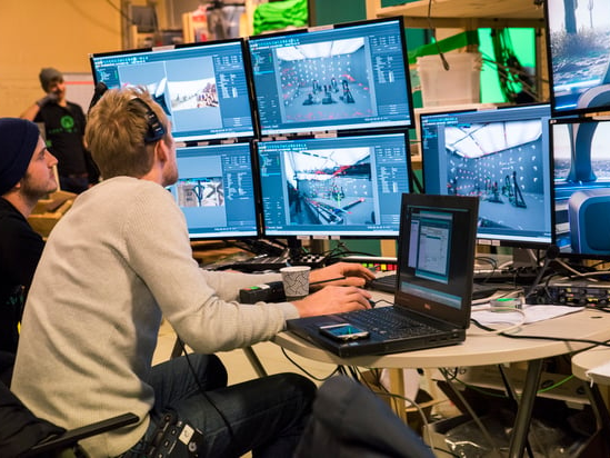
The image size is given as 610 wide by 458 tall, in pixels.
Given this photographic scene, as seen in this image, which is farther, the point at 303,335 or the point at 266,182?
the point at 266,182

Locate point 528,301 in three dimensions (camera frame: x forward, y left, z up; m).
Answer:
(2.09, -0.57, -0.18)

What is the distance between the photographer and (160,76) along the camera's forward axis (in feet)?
10.0

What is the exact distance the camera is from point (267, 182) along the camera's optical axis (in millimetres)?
2944

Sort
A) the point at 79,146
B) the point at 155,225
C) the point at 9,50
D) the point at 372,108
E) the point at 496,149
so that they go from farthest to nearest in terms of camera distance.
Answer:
1. the point at 9,50
2. the point at 79,146
3. the point at 372,108
4. the point at 496,149
5. the point at 155,225

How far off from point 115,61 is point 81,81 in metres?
5.97

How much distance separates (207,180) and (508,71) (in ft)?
4.48

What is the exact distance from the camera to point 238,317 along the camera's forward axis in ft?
5.96

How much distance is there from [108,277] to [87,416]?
30 centimetres

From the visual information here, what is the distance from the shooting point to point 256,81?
116 inches

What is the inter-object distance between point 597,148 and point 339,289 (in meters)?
0.74

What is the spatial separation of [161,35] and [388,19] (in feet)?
19.7

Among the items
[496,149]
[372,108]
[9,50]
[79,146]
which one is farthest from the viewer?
[9,50]

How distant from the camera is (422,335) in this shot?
1715 millimetres

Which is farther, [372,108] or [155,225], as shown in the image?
[372,108]

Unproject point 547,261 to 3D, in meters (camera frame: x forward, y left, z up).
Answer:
(2.17, -0.63, -0.09)

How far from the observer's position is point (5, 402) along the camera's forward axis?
60.6 inches

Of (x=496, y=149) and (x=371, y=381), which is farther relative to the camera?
(x=371, y=381)

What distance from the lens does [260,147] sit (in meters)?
2.94

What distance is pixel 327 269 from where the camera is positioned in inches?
94.9

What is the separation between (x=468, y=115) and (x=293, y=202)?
762 millimetres

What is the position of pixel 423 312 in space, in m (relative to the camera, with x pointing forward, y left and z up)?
(1.95, -0.28, -0.20)

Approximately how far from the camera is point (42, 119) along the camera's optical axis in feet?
24.5
